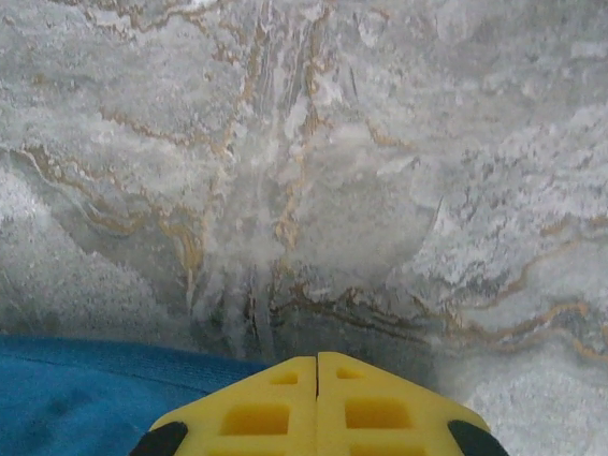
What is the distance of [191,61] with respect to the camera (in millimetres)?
184

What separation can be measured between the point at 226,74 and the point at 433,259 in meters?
0.114

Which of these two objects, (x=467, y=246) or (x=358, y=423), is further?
(x=467, y=246)

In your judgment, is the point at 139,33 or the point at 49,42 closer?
the point at 139,33

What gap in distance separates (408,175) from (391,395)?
0.098 meters

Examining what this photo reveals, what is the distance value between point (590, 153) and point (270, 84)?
119mm

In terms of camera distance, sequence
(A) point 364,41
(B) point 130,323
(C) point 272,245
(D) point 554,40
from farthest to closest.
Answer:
1. (B) point 130,323
2. (C) point 272,245
3. (A) point 364,41
4. (D) point 554,40

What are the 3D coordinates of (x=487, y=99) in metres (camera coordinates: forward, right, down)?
(0.142, 0.063, -0.045)

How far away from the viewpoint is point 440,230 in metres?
0.152

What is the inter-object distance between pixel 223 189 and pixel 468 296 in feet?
0.355

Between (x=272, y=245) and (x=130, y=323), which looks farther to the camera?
(x=130, y=323)

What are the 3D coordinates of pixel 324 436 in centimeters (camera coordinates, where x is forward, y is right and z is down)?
(6.1, 0.3, 3.0)

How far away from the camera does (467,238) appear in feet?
0.488

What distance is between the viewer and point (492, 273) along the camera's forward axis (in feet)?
0.481

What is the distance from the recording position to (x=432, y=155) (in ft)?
0.494

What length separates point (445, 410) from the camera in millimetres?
67

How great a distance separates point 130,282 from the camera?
207mm

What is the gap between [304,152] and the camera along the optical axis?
16.8cm

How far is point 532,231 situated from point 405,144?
5.3 centimetres

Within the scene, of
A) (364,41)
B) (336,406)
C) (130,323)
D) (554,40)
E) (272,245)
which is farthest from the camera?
(130,323)

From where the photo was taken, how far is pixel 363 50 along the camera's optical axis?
0.156 meters

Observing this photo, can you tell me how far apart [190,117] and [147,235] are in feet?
0.196

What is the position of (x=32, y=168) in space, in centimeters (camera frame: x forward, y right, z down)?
(22.5, -14.6, -3.2)
